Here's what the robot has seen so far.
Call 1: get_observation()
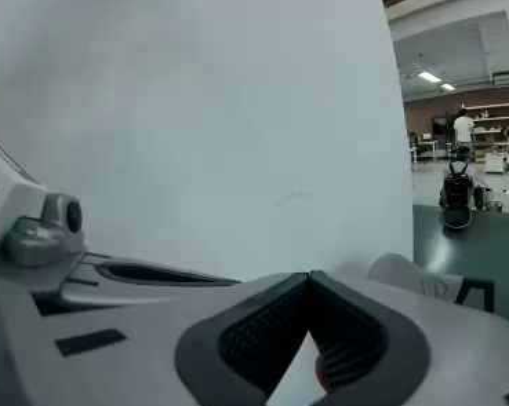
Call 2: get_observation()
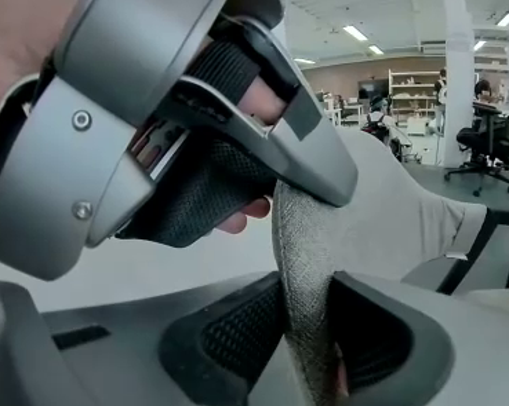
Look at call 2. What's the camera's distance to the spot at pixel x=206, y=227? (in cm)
12.9 centimeters.

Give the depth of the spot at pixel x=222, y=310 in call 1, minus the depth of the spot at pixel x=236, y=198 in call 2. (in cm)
-4.5 centimeters.

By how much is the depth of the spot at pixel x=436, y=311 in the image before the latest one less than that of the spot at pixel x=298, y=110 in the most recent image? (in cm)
3.8 centimeters.

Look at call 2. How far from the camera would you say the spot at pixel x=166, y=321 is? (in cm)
5.3 centimeters.

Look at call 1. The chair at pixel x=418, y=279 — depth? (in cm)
55.0 centimeters.

